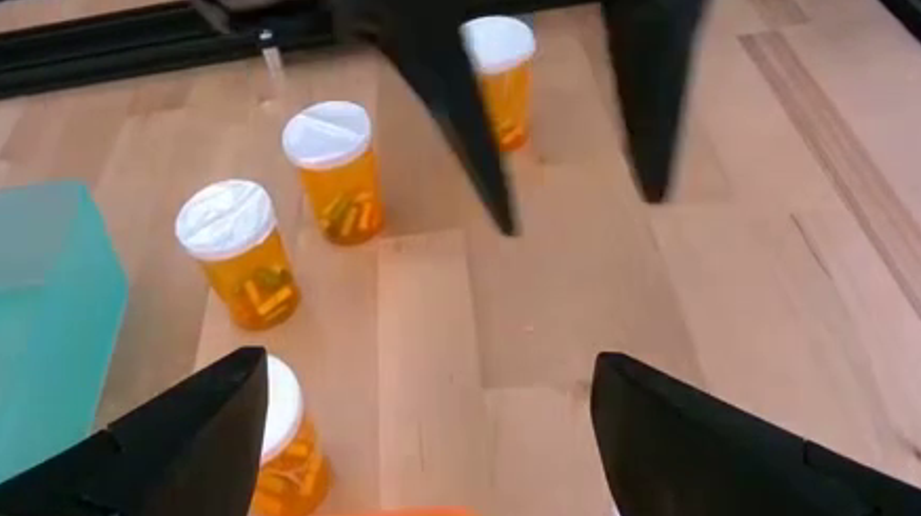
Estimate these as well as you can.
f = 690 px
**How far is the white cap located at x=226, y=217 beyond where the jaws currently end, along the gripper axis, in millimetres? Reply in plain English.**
Counting only the direction the gripper points, the white cap located at x=226, y=217 is ahead of the jaw tips by 205 millimetres.

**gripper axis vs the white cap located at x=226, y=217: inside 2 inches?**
no

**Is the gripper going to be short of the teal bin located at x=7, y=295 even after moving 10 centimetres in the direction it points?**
yes

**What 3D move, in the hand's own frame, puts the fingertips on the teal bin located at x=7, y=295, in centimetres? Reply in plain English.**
In the end effector's own frame, reaching the teal bin located at x=7, y=295 takes a move of 22.6 centimetres left, 9.7 centimetres down and 27.5 centimetres forward.

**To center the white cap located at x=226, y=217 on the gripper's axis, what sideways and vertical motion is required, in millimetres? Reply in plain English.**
The in-plane displacement from the gripper axis to the white cap located at x=226, y=217 amounts to 77 millimetres left and 30 millimetres down.

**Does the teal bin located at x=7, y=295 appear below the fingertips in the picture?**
No.

